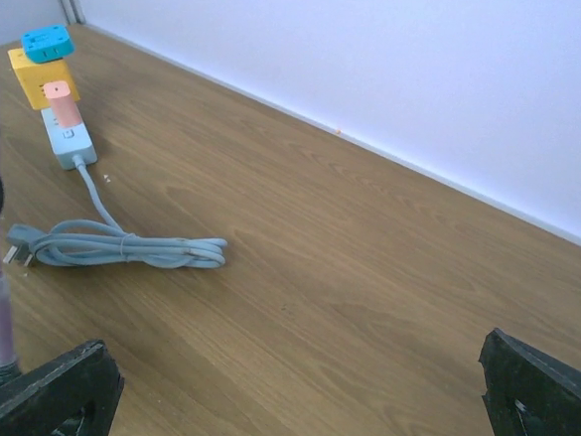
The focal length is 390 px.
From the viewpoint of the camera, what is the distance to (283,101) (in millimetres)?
627

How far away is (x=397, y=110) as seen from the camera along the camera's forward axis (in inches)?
19.79

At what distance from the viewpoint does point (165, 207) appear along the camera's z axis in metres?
0.449

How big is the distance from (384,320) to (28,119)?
0.556 m

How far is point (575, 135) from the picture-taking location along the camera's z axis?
1.287 feet

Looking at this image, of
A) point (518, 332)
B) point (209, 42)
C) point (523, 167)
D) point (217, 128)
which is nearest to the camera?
point (518, 332)

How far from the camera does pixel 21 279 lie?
37.3 cm

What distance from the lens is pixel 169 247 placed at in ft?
1.164

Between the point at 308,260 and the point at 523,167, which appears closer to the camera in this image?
the point at 308,260

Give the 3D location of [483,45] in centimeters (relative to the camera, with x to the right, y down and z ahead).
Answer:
(19.8, -17.8, 39.6)

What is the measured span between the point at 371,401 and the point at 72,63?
71.8 centimetres

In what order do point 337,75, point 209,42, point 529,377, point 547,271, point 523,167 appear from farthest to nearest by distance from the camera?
point 209,42
point 337,75
point 523,167
point 547,271
point 529,377

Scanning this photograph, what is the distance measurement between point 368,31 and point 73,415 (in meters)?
0.482

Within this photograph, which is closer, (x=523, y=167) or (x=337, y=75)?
(x=523, y=167)

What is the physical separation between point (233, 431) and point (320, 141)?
385 mm

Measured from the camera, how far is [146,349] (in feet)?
1.082

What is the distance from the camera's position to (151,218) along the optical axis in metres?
0.435

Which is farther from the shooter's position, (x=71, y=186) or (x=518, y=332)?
(x=71, y=186)

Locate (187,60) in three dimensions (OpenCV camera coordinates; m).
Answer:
(-0.182, -0.279, 0.694)

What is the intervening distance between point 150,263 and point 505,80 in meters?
0.405

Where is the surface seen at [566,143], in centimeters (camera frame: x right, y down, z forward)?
(29.1, -7.9, 40.2)

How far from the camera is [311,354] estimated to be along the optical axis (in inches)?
13.06

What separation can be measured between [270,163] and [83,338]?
0.293m
